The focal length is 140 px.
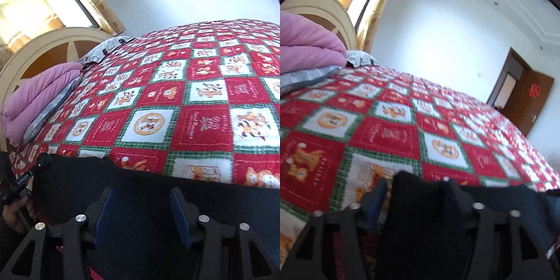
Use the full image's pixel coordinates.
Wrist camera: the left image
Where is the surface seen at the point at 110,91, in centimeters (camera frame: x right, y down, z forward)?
(-9.0, -14.5, 40.9)

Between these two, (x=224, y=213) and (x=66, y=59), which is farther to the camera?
(x=66, y=59)

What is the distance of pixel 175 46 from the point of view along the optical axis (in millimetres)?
476

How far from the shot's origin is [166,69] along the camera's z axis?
0.364m

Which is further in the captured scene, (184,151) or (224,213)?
(184,151)

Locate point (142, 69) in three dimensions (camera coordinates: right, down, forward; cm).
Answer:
(0.9, -23.2, 43.3)

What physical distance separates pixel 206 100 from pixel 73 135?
309mm

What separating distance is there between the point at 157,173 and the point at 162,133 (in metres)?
0.065

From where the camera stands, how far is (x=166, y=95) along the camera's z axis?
27.5 centimetres

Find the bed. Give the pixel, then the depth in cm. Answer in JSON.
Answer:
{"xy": [205, 123], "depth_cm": 19.6}

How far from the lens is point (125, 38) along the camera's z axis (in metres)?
1.100

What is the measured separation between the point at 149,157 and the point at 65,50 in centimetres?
132.5

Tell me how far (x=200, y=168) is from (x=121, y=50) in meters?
1.018

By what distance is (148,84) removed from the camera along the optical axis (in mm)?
336

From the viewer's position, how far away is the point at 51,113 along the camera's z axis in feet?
1.963

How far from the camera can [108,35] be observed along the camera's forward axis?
1363mm

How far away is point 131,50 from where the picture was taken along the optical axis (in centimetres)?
75.7
